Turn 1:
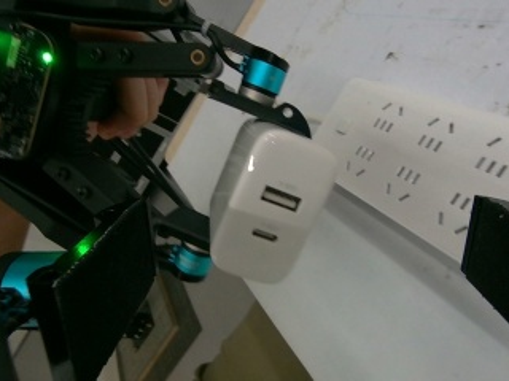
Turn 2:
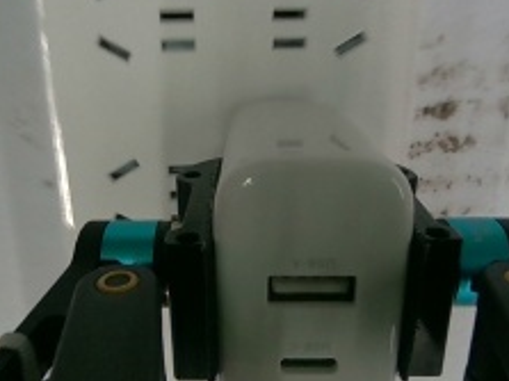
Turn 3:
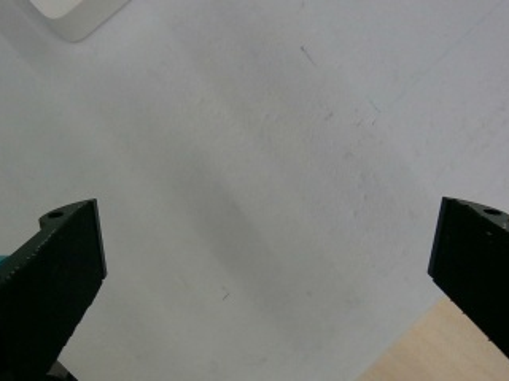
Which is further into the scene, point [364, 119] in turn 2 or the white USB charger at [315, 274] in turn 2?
Point [364, 119] in turn 2.
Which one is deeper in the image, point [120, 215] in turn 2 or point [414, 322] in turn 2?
Point [120, 215] in turn 2.
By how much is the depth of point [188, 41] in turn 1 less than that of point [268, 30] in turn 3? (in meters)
0.092 m.
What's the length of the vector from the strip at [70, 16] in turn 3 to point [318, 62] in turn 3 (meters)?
About 0.142 m.
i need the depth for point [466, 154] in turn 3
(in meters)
About 0.238 m.
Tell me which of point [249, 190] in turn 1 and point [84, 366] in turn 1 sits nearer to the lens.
Point [84, 366] in turn 1.
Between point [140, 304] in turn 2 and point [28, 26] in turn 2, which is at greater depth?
Point [28, 26] in turn 2.
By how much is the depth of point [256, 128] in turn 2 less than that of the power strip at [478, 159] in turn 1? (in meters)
0.113 m.
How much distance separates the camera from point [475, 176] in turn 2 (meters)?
About 0.160 m.
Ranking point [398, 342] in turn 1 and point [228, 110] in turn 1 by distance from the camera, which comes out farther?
Point [228, 110] in turn 1.
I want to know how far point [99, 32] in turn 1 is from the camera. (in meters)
About 0.137 m.
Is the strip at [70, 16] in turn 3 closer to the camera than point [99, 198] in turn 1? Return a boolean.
False
